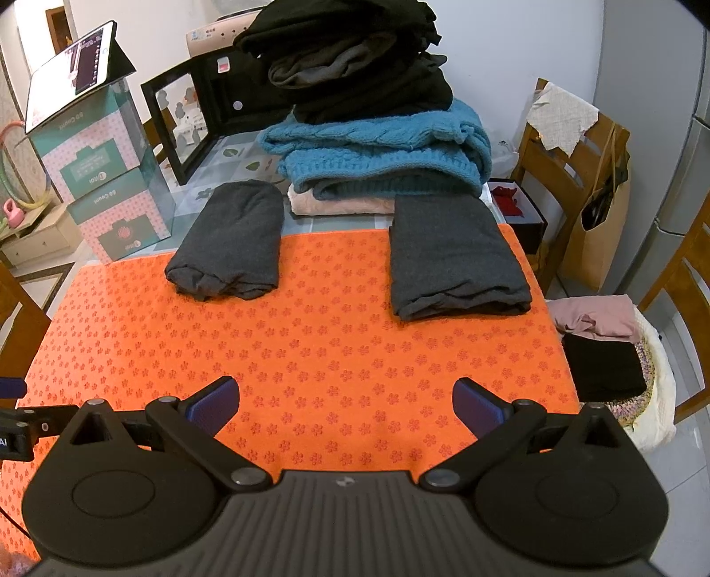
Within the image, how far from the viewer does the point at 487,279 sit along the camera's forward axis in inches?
12.97

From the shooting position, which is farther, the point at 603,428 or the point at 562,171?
the point at 562,171

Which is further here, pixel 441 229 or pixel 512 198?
pixel 512 198

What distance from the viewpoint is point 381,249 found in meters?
0.45

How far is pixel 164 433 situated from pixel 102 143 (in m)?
0.52

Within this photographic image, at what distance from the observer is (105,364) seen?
1.198 ft

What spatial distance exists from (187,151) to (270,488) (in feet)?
2.77

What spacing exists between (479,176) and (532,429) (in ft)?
1.34

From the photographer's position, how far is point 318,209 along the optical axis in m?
0.49

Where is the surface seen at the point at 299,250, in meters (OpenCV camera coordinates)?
(-0.066, -0.068, 0.464)

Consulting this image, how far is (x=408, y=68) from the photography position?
356 mm

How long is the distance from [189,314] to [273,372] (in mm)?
160

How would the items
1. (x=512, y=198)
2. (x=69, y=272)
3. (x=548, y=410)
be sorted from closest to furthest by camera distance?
(x=548, y=410), (x=512, y=198), (x=69, y=272)

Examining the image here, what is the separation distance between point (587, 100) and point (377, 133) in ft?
3.73

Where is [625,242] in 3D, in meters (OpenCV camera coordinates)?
(0.973, -0.197, 0.826)

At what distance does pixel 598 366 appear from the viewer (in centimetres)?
57.0

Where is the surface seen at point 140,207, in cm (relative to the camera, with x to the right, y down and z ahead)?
(-35.3, -15.7, 47.0)

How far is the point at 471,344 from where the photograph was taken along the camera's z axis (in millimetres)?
339

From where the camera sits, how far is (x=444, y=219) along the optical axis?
15.96 inches

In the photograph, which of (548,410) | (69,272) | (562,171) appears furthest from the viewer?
(69,272)

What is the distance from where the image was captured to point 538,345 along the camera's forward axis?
0.33 metres

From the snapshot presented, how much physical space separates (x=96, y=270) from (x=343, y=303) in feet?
1.65
